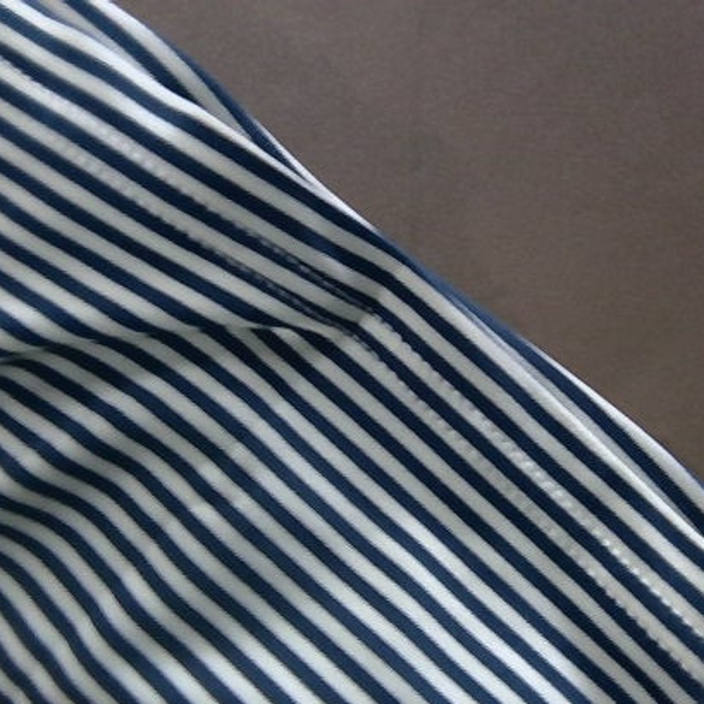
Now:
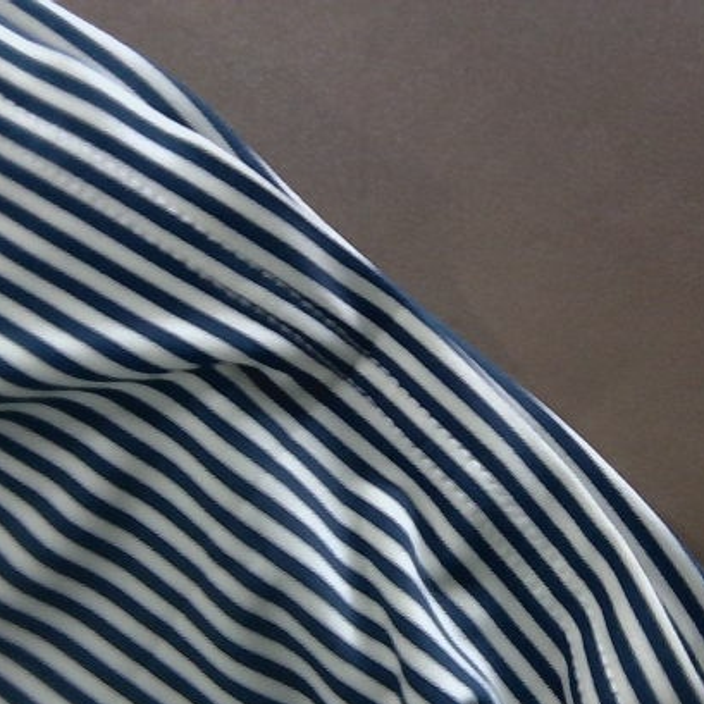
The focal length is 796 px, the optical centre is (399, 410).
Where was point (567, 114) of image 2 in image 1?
[616, 83]
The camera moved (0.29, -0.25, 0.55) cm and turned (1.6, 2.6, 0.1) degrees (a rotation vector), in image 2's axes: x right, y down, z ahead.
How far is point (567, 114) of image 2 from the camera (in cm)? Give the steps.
In image 1: (616, 83)
Lens distortion: small
With the camera's turn undone = (616, 83) rotated by (-1.6, -2.6, -0.1) degrees = (575, 112)
Shift in x = 575 - 567 = 8 px, too small to triangulate
Depth by eye: about 16.3 cm
